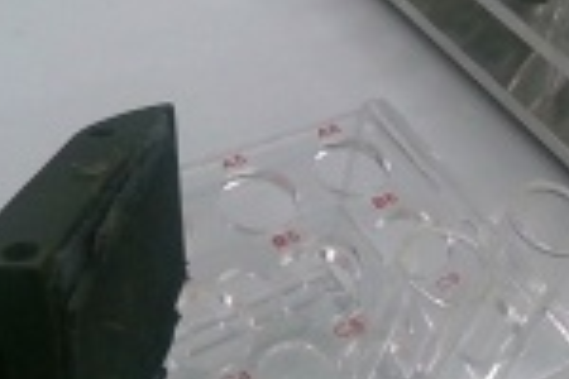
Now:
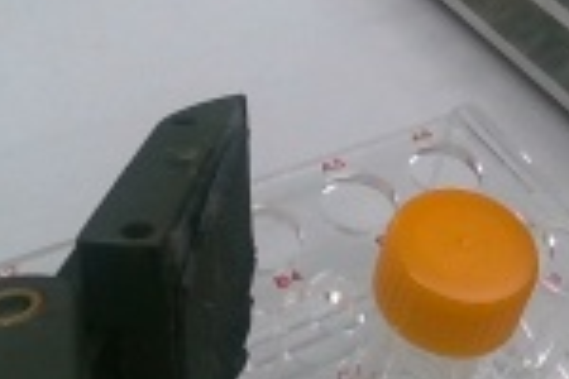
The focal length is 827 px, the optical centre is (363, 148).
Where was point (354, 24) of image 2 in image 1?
[288, 13]
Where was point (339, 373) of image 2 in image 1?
out of view
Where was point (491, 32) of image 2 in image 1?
[426, 22]
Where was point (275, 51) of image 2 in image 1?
[204, 39]
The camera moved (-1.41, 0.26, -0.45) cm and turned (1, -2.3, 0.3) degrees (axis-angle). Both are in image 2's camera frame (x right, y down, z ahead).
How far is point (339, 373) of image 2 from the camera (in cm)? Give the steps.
In image 1: out of view, so can't triangulate
Depth by eye ≈ 15.2 cm
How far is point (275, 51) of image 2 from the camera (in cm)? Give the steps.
In image 1: (204, 39)
Lens distortion: small
Without the rotation = (204, 39) rotated by (-1, 2.3, -0.3) degrees = (238, 55)
Parallax in x = 238 − 275 = -37 px
Pixels from centre = 238 − 363 = -125 px
Depth = (focal length × move right − pixels from centre × move ahead) ÷ parallax = (827 × (-1.41) − (-125) × (-0.45)) ÷ (-37) = (-1166.07 − 56.25) ÷ (-37) = -1222.32 ÷ (-37) = 33.0 cm
